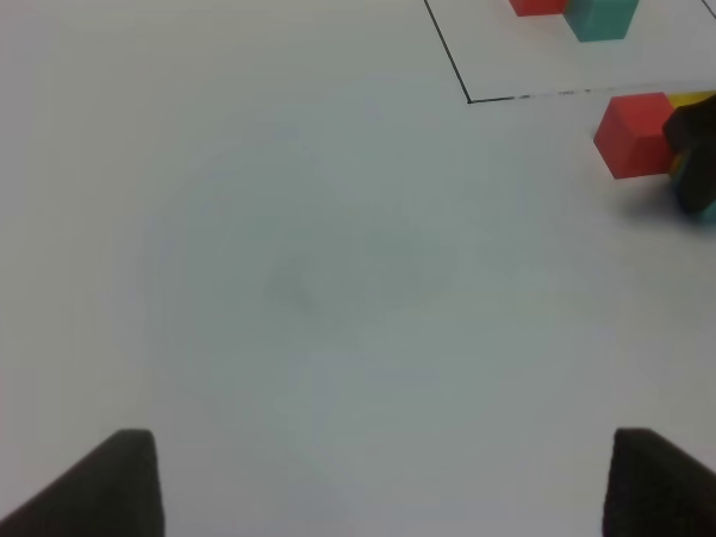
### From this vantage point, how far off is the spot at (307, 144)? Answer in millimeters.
506 mm

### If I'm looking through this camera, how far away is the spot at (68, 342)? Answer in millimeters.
407 mm

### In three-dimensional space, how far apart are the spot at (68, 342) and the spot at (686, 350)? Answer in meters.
0.348 m

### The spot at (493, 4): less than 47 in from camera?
yes

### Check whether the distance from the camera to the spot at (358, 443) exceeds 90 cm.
no

